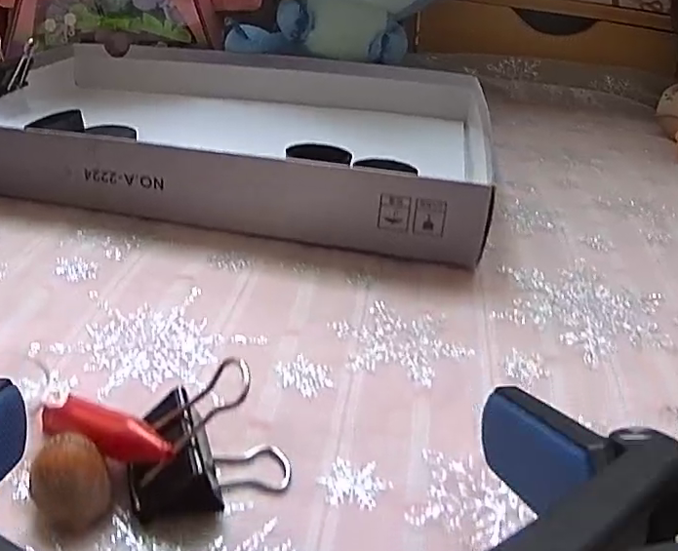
**Which is nearer to the camera, would you say: the surface at column 319, row 425 or the surface at column 363, row 354?**
the surface at column 319, row 425

**Which is nearer to the camera, would you say: the surface at column 568, row 530 or the surface at column 159, row 12?**
the surface at column 568, row 530

**Which is nearer to the camera, would you say: the surface at column 657, row 59 or the surface at column 71, row 97?**
the surface at column 71, row 97

**Guess how far the surface at column 398, row 148 is from the lens. (Unit: meters)**
approx. 0.426 m

**Work out how far the surface at column 657, row 59 is from the surface at column 363, row 354. (Unit: meters)**
approx. 0.482 m

**What's the spatial distance between the surface at column 568, row 530 and the surface at column 159, row 12? (Unit: meters)**
approx. 0.518 m

**Estimate the true distance between the surface at column 319, row 425 and the surface at column 71, row 97. (Unit: meters)**
approx. 0.381 m

